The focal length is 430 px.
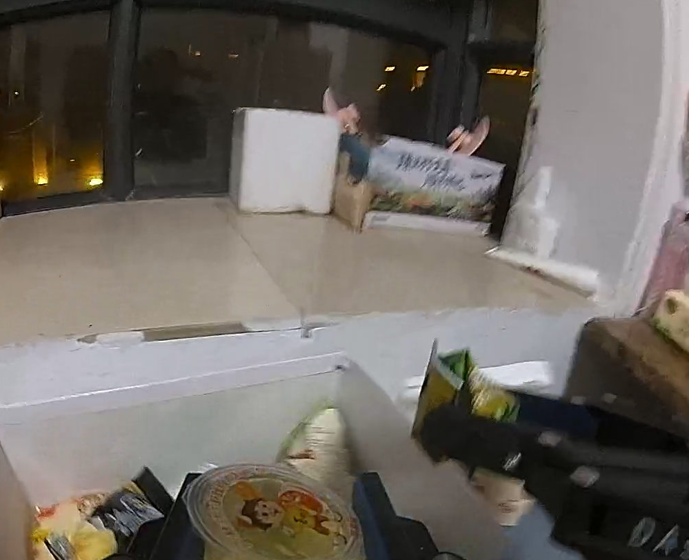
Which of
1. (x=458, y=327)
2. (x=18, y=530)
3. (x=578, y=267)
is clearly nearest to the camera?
(x=18, y=530)

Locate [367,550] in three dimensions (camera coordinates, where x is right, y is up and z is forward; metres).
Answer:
(0.007, -0.061, 0.083)

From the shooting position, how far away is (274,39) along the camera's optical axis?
2.537 ft

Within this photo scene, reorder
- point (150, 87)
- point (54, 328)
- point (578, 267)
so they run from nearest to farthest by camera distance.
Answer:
point (54, 328)
point (578, 267)
point (150, 87)

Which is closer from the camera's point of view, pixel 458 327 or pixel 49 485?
pixel 49 485

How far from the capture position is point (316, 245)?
1.914 ft

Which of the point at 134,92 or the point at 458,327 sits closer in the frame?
the point at 458,327

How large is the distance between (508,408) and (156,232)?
0.53 m

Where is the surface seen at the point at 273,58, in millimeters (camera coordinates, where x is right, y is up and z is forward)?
(-126, 466, 788)

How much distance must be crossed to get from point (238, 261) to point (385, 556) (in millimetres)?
438

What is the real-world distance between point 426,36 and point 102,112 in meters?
0.71

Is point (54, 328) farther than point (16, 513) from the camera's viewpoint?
Yes

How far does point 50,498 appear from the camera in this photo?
0.24m

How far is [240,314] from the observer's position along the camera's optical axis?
364 mm

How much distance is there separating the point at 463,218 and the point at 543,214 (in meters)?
0.16

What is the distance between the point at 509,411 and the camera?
170 millimetres

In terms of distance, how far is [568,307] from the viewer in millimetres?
566

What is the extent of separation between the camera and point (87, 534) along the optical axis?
19.5 cm

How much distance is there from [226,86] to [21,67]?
0.42m

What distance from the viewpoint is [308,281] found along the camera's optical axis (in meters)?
0.46

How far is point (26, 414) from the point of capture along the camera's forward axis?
0.717 ft

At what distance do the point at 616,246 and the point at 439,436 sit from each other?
2.121 feet

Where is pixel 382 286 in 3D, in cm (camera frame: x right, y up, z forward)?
(4.3, -0.7, 48.1)
